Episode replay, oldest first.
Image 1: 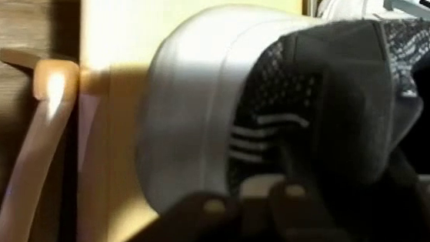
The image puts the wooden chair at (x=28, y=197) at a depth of 45 centimeters.
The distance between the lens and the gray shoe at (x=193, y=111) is 17 centimeters.
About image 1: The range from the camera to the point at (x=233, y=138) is 16 centimeters.
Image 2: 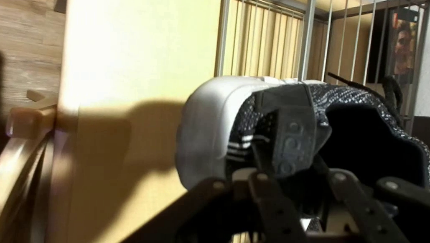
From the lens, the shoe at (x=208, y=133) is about 17 centimeters away.
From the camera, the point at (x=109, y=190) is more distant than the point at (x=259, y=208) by 40 centimeters.
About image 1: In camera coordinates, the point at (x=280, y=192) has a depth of 13 centimeters.
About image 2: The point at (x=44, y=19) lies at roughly 112 centimeters from the camera.
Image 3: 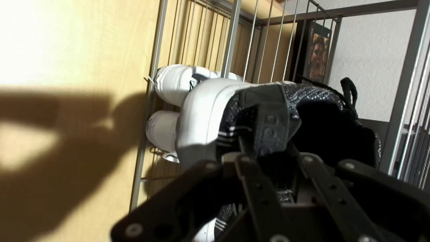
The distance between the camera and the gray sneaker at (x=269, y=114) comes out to 14 centimeters.
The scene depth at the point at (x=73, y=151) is 43 centimeters.
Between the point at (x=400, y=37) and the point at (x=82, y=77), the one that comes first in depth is the point at (x=82, y=77).
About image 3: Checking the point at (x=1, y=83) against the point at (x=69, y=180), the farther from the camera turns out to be the point at (x=69, y=180).
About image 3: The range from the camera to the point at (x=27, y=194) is 40 centimeters.
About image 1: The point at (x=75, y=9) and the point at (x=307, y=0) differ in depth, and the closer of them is the point at (x=307, y=0).
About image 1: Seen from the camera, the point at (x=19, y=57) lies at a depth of 112 centimeters.
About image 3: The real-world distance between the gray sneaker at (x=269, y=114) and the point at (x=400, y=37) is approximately 91 centimeters.
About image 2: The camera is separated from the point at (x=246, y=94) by 17 centimeters.
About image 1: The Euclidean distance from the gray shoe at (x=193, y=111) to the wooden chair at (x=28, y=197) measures 32 centimeters.
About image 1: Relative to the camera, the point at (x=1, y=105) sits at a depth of 127 centimeters.
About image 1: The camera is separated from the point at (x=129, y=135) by 59 centimeters.
